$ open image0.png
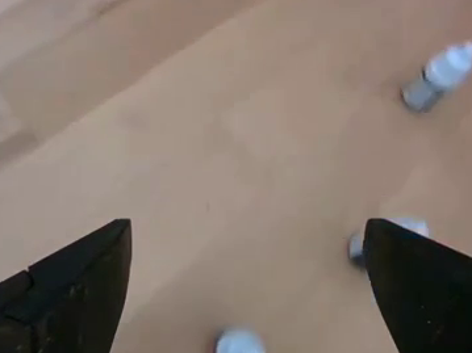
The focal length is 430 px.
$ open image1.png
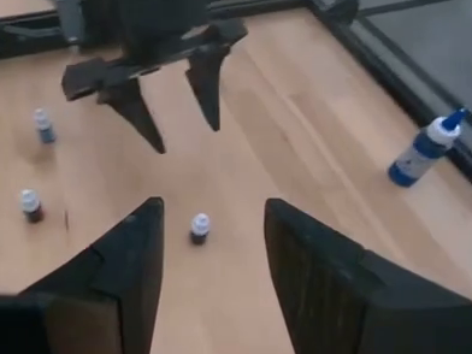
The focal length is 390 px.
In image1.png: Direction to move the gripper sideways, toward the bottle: right.
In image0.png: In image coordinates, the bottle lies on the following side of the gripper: right.
